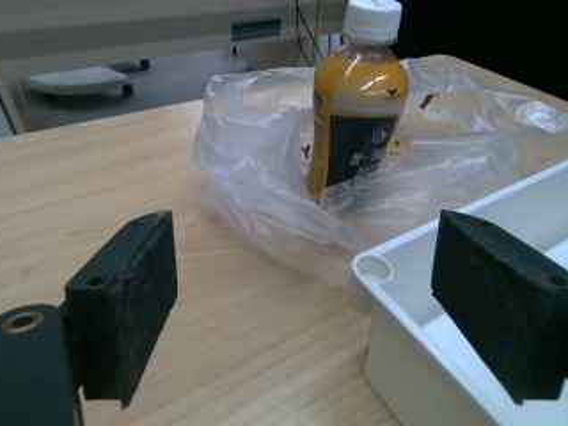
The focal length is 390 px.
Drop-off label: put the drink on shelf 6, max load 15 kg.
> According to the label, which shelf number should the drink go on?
The drink should go on shelf 6.
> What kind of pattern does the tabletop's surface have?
Light wood grain
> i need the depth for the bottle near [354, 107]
22 cm
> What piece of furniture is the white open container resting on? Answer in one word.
Table
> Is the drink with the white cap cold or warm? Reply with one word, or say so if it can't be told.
Unknown
